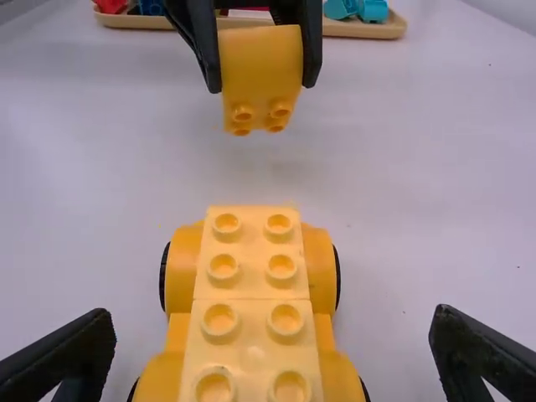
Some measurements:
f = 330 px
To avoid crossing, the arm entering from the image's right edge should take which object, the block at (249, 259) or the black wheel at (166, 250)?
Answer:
The block
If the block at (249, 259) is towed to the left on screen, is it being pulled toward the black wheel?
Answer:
Yes
